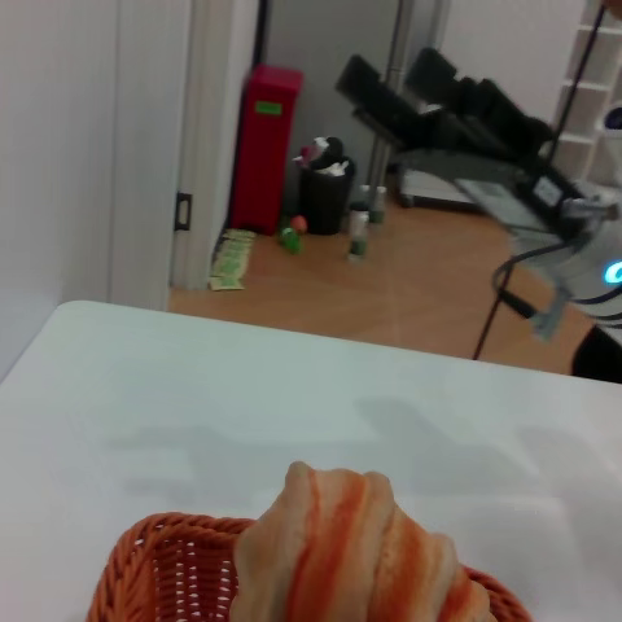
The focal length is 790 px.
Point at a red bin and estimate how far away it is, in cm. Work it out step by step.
Position in the image: (272, 91)
Endpoints: (250, 228), (277, 67)
Size in the image = √((277 - 250)² + (228 - 67)²) = 163 px
Physical size ≈ 54.3 cm
Depth = focal length · physical size / size in the image = 790 · 54.3 / 163 = 263.2 cm
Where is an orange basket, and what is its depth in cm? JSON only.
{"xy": [169, 573], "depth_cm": 40.9}
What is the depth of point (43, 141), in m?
0.661
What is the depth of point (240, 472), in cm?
58.6
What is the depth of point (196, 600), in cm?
41.7
